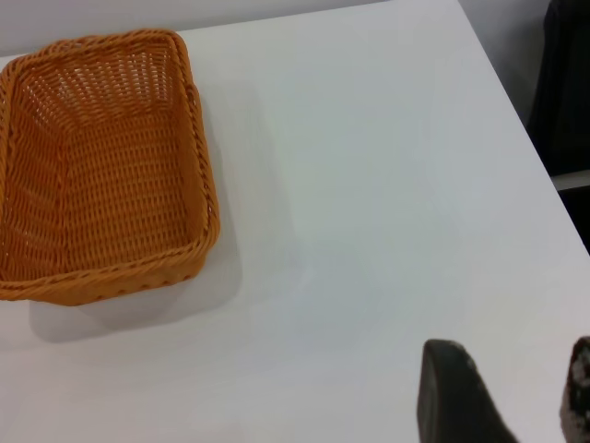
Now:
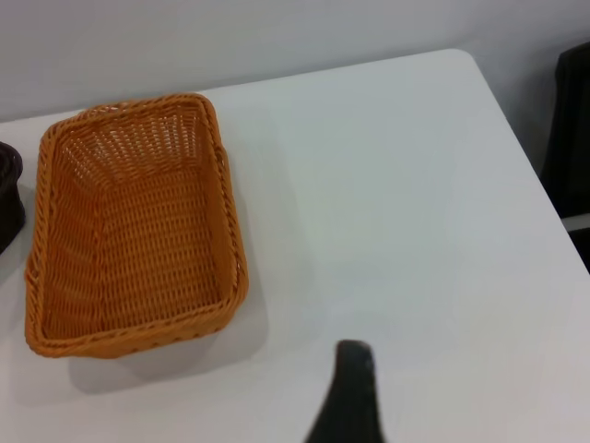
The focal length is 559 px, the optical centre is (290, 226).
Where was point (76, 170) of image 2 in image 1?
[38, 110]
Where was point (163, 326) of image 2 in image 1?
[128, 268]
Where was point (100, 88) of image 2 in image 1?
[66, 26]
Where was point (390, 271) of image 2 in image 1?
[369, 220]
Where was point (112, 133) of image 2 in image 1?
[76, 71]
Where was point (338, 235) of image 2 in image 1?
[316, 183]
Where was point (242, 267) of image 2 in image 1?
[214, 210]
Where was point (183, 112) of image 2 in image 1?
[153, 49]
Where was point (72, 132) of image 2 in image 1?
[33, 69]
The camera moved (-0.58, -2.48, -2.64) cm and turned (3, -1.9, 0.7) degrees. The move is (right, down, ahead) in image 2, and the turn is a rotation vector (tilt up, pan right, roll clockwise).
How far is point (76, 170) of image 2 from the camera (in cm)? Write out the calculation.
Same point in image 1: (38, 110)
Lens distortion: small
Without the rotation = (38, 110) rotated by (-3, 1.9, -0.7) degrees = (61, 145)
Parallax in y = 145 - 170 = -25 px
Pixels from centre = 145 - 226 = -81 px
Depth = (focal length * move down - pixels from centre * move ahead) / parallax = (559 * (-2.48) - (-81) * (-2.64)) / (-25) = (-1386.32 - 213.84) / (-25) = -1600.16 / (-25) = 64.0 cm
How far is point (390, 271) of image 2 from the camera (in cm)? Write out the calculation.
Same point in image 1: (369, 220)
Lens distortion: small
Without the rotation = (369, 220) rotated by (-3, 1.9, -0.7) degrees = (388, 248)
Parallax in y = 248 - 271 = -23 px
Pixels from centre = 248 - 226 = 22 px
Depth = (focal length * move down - pixels from centre * move ahead) / parallax = (559 * (-2.48) - 22 * (-2.64)) / (-23) = (-1386.32 - (-58.08)) / (-23) = -1328.24 / (-23) = 57.7 cm
